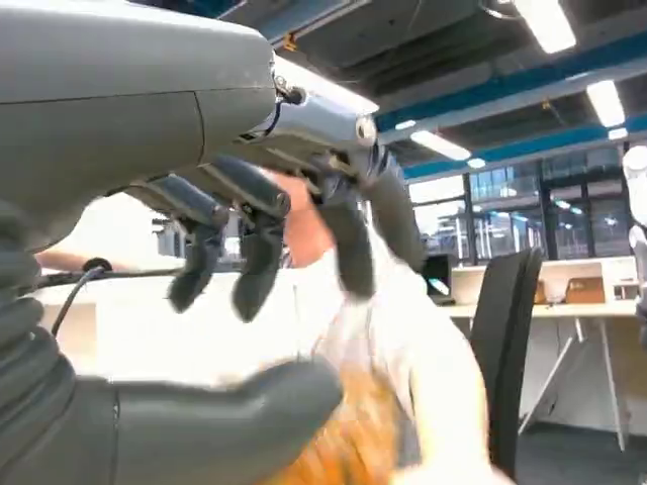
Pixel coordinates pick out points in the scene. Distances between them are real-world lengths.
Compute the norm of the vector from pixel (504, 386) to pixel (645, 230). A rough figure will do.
136cm
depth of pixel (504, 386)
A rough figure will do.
59cm
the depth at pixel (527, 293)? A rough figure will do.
61cm
